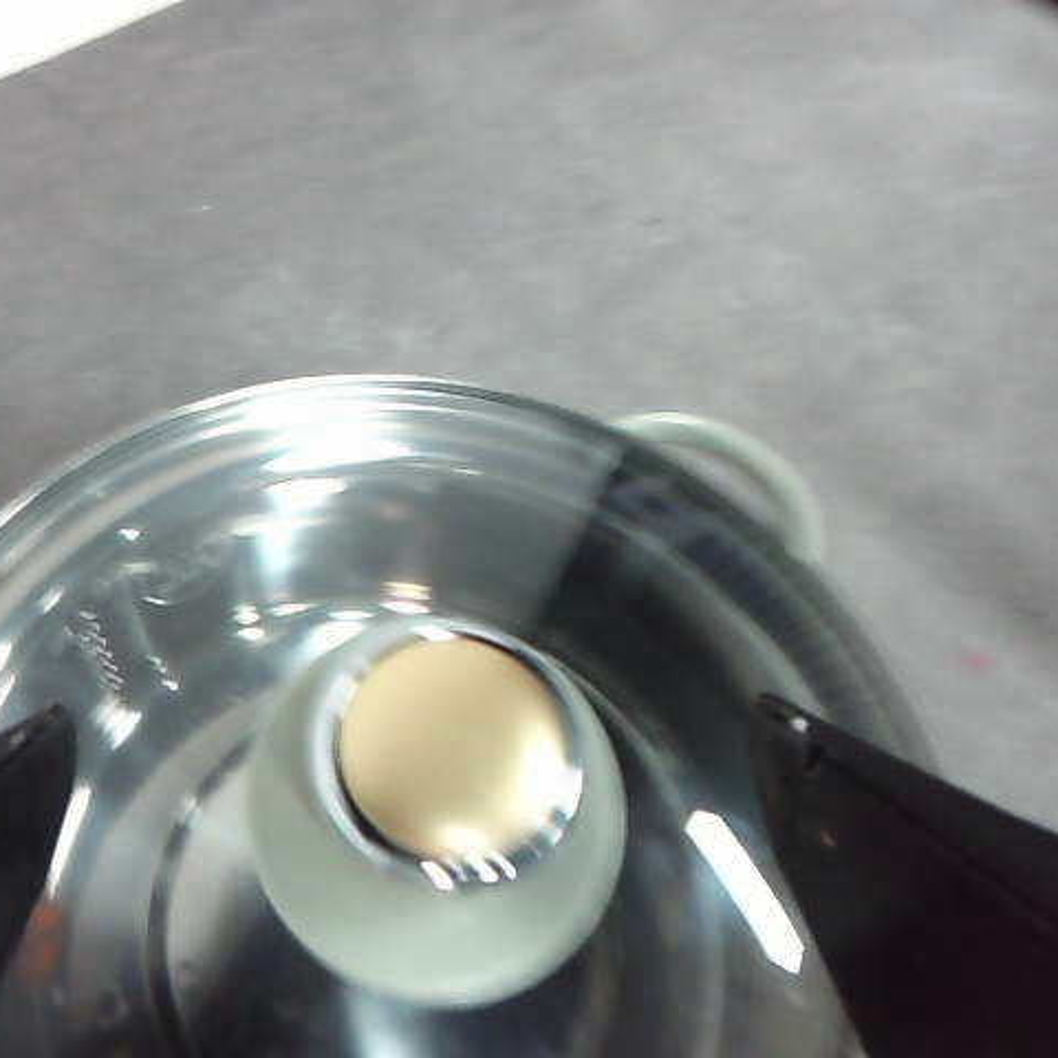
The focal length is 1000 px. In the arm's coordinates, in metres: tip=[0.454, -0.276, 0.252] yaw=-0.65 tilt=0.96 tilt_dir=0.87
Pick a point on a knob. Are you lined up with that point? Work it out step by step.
Knob: pixel (439, 829)
Spot straight below the gripper: (398, 824)
Offset right in the image ≈ 0.007 m
Offset up in the image ≈ -0.001 m
Image right, in the arm's axes = (cos(yaw), sin(yaw)) = (cos(-0.65), sin(-0.65)) = (0.796, -0.605)
Image up, in the arm's axes = (-sin(yaw), cos(yaw)) = (0.605, 0.796)
Move = offset right * image right + offset up * image up = 0.007 * (0.796, -0.605) + (-0.001) * (0.605, 0.796) = (0.005, -0.005) m
Goal = tip + move = (0.454, -0.276) + (0.005, -0.005) = (0.459, -0.281) m
Distance to move = sqrt(0.005^2 + (-0.005)^2) = 0.007 m
Lined up (within 0.02 m)? 0.007 < 0.02, so yes
